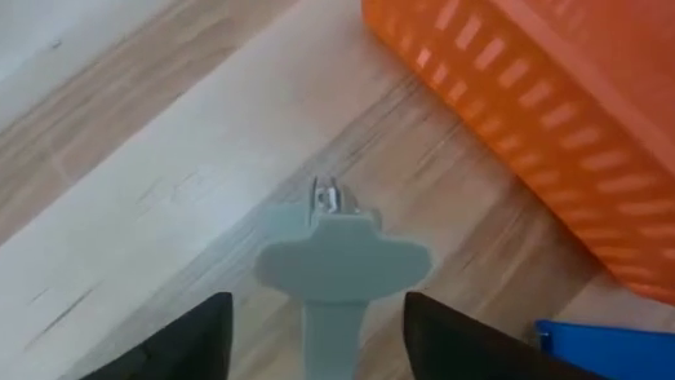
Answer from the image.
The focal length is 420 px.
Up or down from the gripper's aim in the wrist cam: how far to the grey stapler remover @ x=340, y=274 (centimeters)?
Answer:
Up by 1.5 cm
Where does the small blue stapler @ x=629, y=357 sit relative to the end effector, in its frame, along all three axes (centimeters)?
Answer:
Right by 8.2 cm / down by 1.2 cm / back by 0.4 cm
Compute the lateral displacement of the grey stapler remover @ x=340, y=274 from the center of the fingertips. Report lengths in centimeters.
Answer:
Right by 0.3 cm
